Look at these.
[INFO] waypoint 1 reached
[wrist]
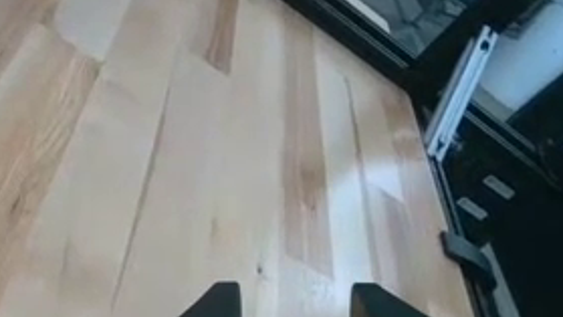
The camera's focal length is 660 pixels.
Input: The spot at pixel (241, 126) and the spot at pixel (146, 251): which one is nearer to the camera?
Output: The spot at pixel (146, 251).
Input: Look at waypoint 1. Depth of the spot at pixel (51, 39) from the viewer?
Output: 37.4 centimeters.
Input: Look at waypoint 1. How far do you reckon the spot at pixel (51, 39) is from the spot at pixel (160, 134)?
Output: 8.3 centimeters.
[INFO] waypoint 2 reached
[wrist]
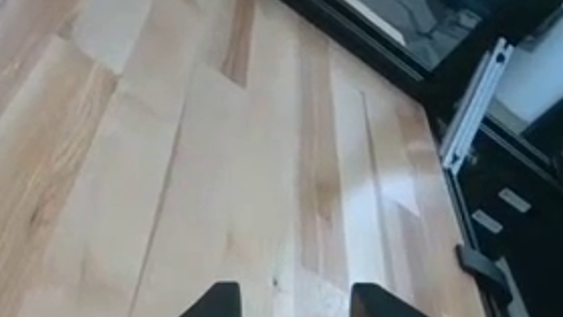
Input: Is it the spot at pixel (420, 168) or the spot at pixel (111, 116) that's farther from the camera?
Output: The spot at pixel (420, 168).
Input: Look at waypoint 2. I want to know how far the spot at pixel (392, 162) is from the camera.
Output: 58.3 centimeters.
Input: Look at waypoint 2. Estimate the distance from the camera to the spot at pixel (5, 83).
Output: 32.4 centimeters.
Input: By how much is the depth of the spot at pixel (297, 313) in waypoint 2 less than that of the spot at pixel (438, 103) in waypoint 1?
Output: 34.3 centimeters.
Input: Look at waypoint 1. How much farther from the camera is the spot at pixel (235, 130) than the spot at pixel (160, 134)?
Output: 6.2 centimeters.
